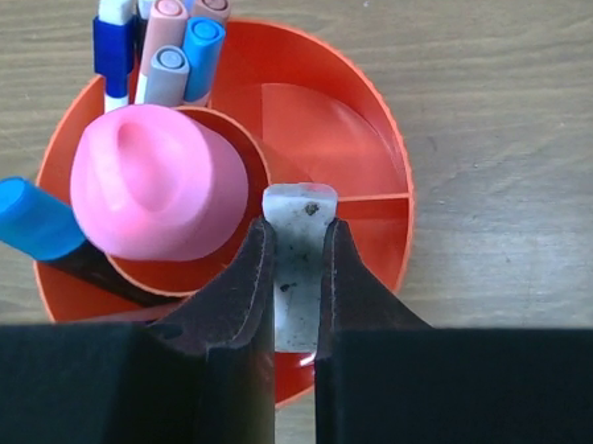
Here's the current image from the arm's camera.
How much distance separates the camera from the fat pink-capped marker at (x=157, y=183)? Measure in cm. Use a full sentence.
The estimated depth of the fat pink-capped marker at (x=157, y=183) from the camera is 13.1 cm.
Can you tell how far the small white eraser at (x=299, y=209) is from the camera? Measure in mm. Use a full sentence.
Looking through the camera, the small white eraser at (x=299, y=209) is about 139 mm away.
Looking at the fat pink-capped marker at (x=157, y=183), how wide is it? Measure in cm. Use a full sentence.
Width-wise, the fat pink-capped marker at (x=157, y=183) comes in at 4.9 cm.
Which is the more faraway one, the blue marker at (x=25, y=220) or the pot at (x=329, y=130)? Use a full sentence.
Out of the blue marker at (x=25, y=220) and the pot at (x=329, y=130), the one further from the camera is the pot.
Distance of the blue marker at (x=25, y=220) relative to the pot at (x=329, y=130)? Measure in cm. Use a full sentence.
The 3D distance between the pot at (x=329, y=130) and the blue marker at (x=25, y=220) comes to 13.7 cm.
